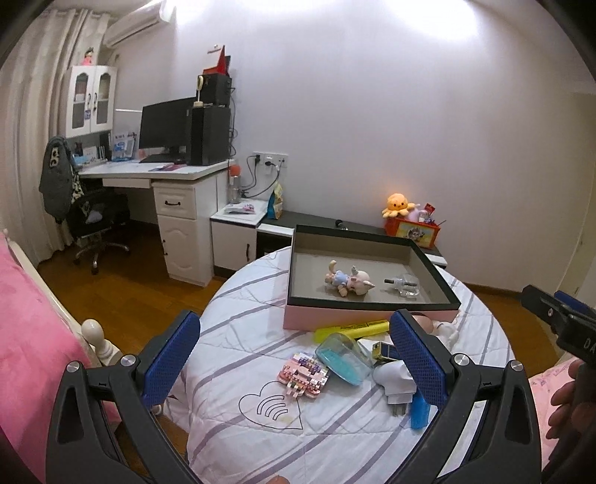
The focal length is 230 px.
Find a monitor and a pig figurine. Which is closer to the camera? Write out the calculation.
Monitor: pixel (164, 121), depth: about 128.4 cm
Pig figurine: pixel (358, 283), depth: about 35.5 cm
Comparison: 35.5 < 128.4
Answer: pig figurine
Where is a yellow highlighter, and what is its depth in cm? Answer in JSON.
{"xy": [371, 328], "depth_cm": 27.6}
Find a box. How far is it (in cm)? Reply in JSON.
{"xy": [315, 305], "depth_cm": 28.5}
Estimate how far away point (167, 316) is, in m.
1.119
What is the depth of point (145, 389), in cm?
5.3
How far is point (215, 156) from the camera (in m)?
1.285
